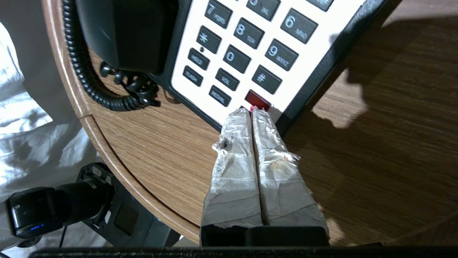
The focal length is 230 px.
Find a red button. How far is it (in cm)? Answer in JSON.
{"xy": [253, 99], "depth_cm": 12.6}
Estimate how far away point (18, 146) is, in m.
0.509
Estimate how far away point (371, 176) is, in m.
0.136
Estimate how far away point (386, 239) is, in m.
0.142
